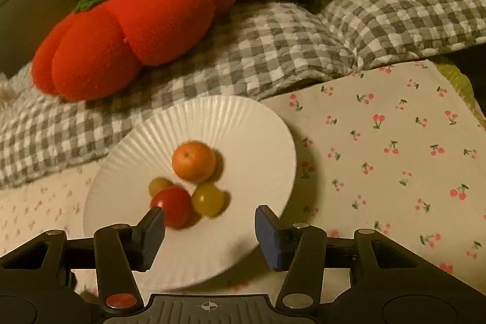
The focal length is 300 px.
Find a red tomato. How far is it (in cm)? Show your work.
Position in the image: (175, 201)
Edge pixels: (162, 190), (186, 221)
Size in the image = sqrt((186 - 162)^2 + (221 - 190)^2) = 39 px
Physical size ≈ 3.5 cm
Distance = focal length * physical size / size in the image = 300 * 3.5 / 39 = 26.9 cm
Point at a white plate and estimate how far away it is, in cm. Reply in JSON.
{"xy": [253, 141], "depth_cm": 27.8}
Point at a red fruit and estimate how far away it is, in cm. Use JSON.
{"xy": [164, 15], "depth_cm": 32.9}
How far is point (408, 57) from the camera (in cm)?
28.2
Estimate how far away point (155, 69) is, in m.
0.400
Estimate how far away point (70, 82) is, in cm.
35.2
